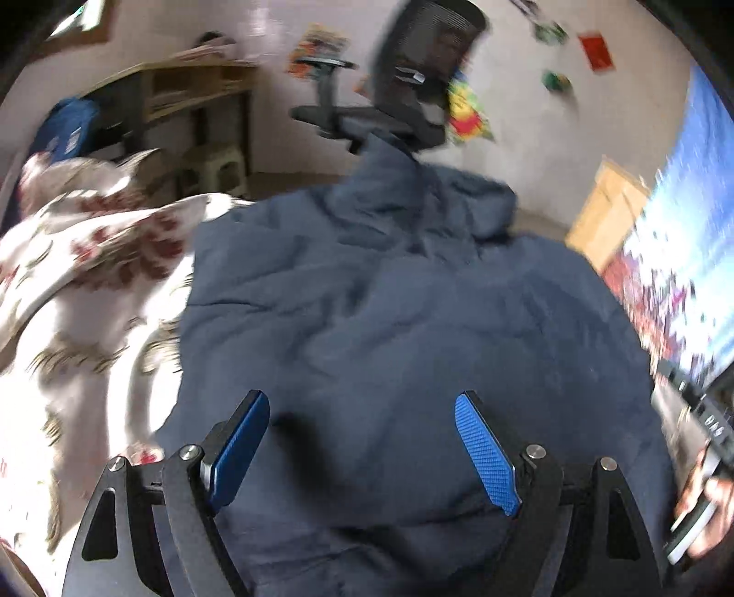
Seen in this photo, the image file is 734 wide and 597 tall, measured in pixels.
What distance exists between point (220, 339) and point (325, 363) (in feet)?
0.22

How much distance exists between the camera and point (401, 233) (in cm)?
28.6

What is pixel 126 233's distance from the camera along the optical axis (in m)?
0.21

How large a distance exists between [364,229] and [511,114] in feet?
6.16

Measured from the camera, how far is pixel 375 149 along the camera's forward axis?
0.27 metres

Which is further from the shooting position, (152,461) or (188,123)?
(188,123)

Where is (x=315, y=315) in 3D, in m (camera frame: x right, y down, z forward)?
(-0.031, -0.002, 0.182)

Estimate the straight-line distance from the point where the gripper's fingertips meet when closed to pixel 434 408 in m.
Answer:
0.04

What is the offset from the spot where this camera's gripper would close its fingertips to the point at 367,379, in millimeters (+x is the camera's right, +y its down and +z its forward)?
(3, -2, 23)

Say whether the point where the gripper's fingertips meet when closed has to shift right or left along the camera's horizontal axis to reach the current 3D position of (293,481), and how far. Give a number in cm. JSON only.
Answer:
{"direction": "left", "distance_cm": 3.4}

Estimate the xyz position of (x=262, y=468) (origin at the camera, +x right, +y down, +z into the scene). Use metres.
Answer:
(-0.052, 0.077, 0.125)

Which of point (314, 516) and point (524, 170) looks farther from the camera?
point (524, 170)

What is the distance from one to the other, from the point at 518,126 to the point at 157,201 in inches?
79.70

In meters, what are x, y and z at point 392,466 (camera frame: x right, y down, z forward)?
(0.015, 0.072, 0.125)

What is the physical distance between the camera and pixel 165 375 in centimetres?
18.8

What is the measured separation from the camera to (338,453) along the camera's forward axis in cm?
13.2

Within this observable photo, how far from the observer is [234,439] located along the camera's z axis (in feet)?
0.26

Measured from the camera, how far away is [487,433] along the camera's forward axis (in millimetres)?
81

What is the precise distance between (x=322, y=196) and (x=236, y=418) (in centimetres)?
25.5

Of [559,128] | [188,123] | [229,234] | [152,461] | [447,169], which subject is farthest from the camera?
[559,128]

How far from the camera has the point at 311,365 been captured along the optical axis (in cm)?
16.1

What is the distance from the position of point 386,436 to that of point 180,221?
0.31 m

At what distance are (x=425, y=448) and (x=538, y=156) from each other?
223.5 cm

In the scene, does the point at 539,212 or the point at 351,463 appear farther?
the point at 539,212

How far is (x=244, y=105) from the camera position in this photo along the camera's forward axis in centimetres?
116.7

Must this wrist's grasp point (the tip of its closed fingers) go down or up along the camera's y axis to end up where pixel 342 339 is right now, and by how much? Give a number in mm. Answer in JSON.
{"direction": "up", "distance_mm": 23}

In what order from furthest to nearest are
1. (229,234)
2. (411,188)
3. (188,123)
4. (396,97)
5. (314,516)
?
(188,123), (396,97), (411,188), (229,234), (314,516)
